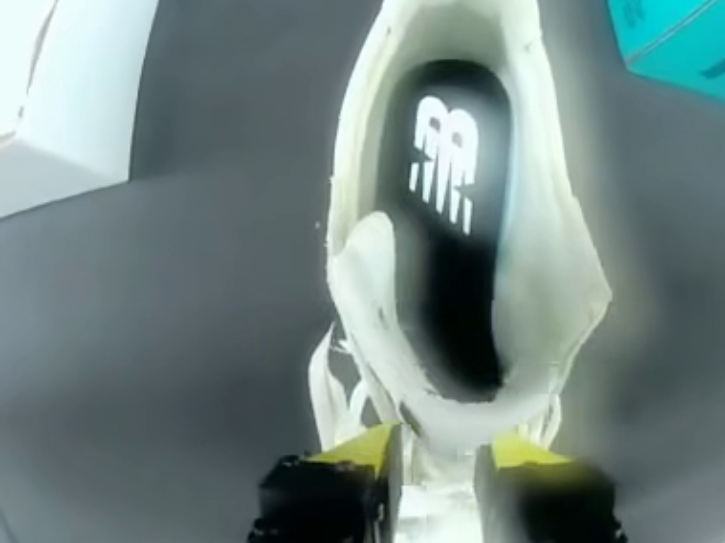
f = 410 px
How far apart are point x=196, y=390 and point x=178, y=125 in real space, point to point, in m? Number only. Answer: 0.153
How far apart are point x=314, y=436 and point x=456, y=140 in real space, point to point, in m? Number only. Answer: 0.175
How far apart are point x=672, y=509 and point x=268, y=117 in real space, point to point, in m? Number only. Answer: 0.392
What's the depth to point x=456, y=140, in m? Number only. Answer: 0.189
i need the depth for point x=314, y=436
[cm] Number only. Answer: 21.2
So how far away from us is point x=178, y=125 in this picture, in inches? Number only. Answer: 8.4
